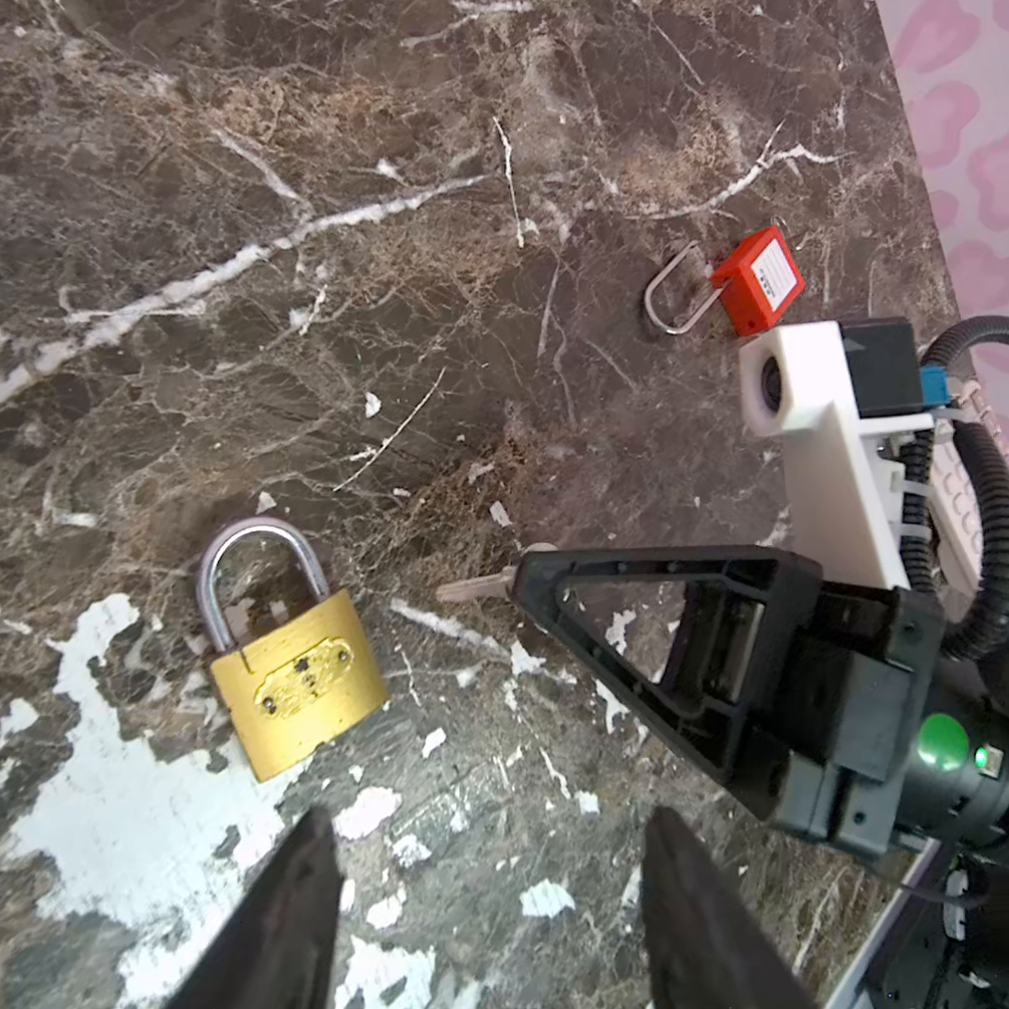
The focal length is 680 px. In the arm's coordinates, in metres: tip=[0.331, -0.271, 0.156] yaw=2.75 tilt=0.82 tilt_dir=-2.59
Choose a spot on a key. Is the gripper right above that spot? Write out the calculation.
Key: at (474, 588)
Going straight down, the gripper lands at: (240, 709)
Gap right in the picture ≈ 0.088 m
Gap up in the picture ≈ 0.033 m
Picture right, in the arm's axes = (cos(yaw), sin(yaw)) = (cos(2.75), sin(2.75)) = (-0.924, 0.382)
Picture up, in the arm's axes = (-sin(yaw), cos(yaw)) = (-0.382, -0.924)
Move = gap right × picture right + gap up × picture up = 0.088 × (-0.924, 0.382) + 0.033 × (-0.382, -0.924) = (-0.094, 0.003) m
New position = tip + move = (0.331, -0.271) + (-0.094, 0.003) = (0.237, -0.268) m
Distance to move = √((-0.094)² + 0.003²) = 0.094 m
Lined up (within 0.02 m)? 0.094 ≥ 0.02, so no
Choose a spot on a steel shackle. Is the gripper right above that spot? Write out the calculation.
Steel shackle: at (253, 525)
Going straight down, the gripper lands at: (240, 709)
Gap right in the picture ≈ 0.001 m
Gap up in the picture ≈ 0.052 m
Picture right, in the arm's axes = (cos(yaw), sin(yaw)) = (cos(2.75), sin(2.75)) = (-0.924, 0.382)
Picture up, in the arm's axes = (-sin(yaw), cos(yaw)) = (-0.382, -0.924)
Move = gap right × picture right + gap up × picture up = 0.001 × (-0.924, 0.382) + 0.052 × (-0.382, -0.924) = (-0.021, -0.048) m
New position = tip + move = (0.331, -0.271) + (-0.021, -0.048) = (0.310, -0.319) m
Distance to move = √((-0.021)² + (-0.048)²) = 0.052 m
Lined up (within 0.02 m)? 0.052 ≥ 0.02, so no
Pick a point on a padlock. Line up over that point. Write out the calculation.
Padlock: at (300, 684)
Going straight down, the gripper lands at: (240, 709)
Gap right in the picture ≈ 0.017 m
Gap up in the picture ≈ 0.006 m
Picture right, in the arm's axes = (cos(yaw), sin(yaw)) = (cos(2.75), sin(2.75)) = (-0.924, 0.382)
Picture up, in the arm's axes = (-sin(yaw), cos(yaw)) = (-0.382, -0.924)
Move = gap right × picture right + gap up × picture up = 0.017 × (-0.924, 0.382) + 0.006 × (-0.382, -0.924) = (-0.018, 0.001) m
New position = tip + move = (0.331, -0.271) + (-0.018, 0.001) = (0.313, -0.270) m
Distance to move = √((-0.018)² + 0.001²) = 0.018 m
Lined up before the move (within 0.02 m)? 0.018 < 0.02, so yes
